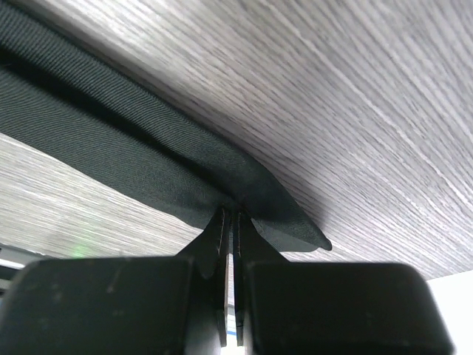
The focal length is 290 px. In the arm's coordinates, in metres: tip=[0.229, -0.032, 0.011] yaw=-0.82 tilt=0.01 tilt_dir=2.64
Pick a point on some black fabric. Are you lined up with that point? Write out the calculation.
Black fabric: at (68, 105)
Spot straight below the gripper: (232, 204)
Gap right in the picture ~ -0.055 m
Gap up in the picture ~ 0.067 m
Picture right, in the arm's axes = (cos(yaw), sin(yaw)) = (cos(-0.82), sin(-0.82)) = (0.682, -0.731)
Picture up, in the arm's axes = (-sin(yaw), cos(yaw)) = (0.731, 0.682)
Move = gap right * picture right + gap up * picture up = -0.055 * (0.682, -0.731) + 0.067 * (0.731, 0.682) = (0.011, 0.086) m
New position = tip + move = (0.229, -0.032) + (0.011, 0.086) = (0.240, 0.054) m
Length of the move = sqrt(0.011**2 + 0.086**2) = 0.087 m
Lined up (within 0.02 m)? 0.087 >= 0.02, so no
